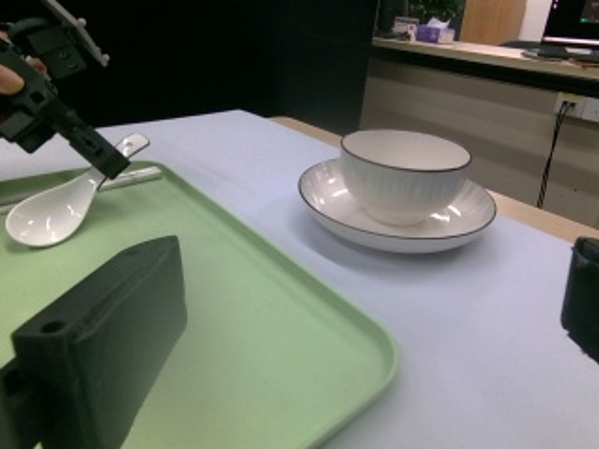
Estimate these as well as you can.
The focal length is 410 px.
delta depth point x=212, y=343 vs point x=586, y=317? [cm] -> 16.0
delta depth point x=193, y=221 vs point x=553, y=283? [cm] -> 6.4
delta depth point x=502, y=79 vs point x=459, y=382? [cm] -> 108.0
camera to point x=336, y=317 distance pls
[cm] -> 25.7
Distance between point x=502, y=79 and point x=459, y=382 please
[cm] -> 135.8
